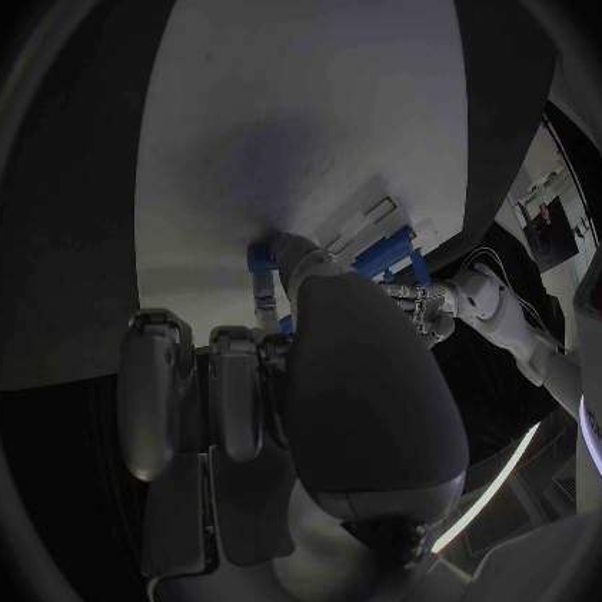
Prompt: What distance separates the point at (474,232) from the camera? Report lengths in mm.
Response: 325mm

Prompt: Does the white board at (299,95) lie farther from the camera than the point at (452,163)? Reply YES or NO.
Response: NO

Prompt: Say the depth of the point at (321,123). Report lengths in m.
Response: 0.068m

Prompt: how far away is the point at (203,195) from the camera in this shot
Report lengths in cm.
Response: 7.7cm

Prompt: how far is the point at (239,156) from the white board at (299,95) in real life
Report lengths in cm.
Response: 3.1cm

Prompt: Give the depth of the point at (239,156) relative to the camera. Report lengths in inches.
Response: 2.7in

